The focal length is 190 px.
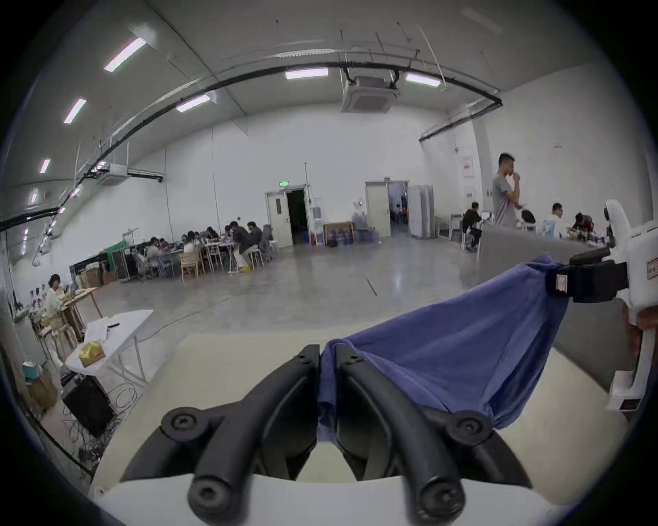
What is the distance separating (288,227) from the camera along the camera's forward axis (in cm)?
693.6

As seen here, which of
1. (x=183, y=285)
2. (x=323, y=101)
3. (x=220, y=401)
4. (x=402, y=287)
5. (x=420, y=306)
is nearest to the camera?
(x=220, y=401)

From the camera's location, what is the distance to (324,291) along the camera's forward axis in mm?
2890

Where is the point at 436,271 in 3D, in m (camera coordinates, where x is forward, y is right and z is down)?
(3.213, 1.948, 0.135)

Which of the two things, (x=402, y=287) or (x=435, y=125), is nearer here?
(x=402, y=287)

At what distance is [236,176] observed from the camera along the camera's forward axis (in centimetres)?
615.8

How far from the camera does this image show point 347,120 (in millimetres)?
5897

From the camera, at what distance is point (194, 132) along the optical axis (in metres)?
5.347

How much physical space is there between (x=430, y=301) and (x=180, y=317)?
11.384ft

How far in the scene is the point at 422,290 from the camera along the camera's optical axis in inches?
98.84

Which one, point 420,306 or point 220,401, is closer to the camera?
point 220,401

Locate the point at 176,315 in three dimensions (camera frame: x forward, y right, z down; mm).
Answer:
(2341, -2364, 804)

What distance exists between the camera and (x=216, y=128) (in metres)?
5.501

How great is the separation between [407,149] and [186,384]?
27.562ft

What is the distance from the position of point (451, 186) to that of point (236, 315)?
8678 mm

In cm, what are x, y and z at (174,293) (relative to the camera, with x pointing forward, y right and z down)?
(330.3, -332.1, 63.9)

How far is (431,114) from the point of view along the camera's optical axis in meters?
5.829

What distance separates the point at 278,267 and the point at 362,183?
436.4 centimetres

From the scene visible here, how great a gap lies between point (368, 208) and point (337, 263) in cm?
343.5

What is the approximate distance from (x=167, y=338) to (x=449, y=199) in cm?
938.7

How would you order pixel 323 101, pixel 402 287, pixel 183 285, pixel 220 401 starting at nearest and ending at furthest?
pixel 220 401 < pixel 402 287 < pixel 183 285 < pixel 323 101

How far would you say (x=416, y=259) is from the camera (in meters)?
4.117

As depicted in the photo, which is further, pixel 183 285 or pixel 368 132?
pixel 368 132
